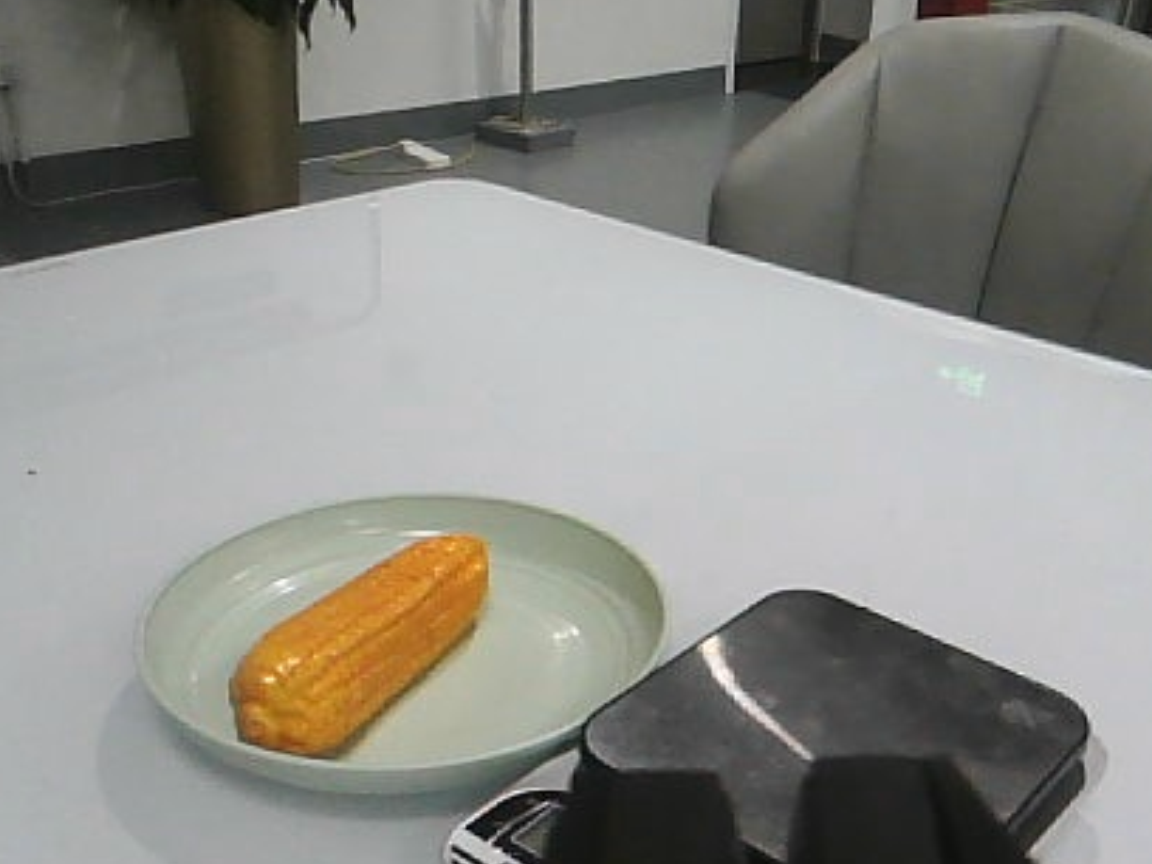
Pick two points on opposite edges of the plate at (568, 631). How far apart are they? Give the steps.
Physical span ≈ 19.1 cm
Opposite edges: (139, 645), (662, 645)
Span in pixels = 662 − 139 = 523 px
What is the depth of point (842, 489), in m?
0.724
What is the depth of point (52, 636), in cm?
55.6
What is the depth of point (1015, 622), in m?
0.617
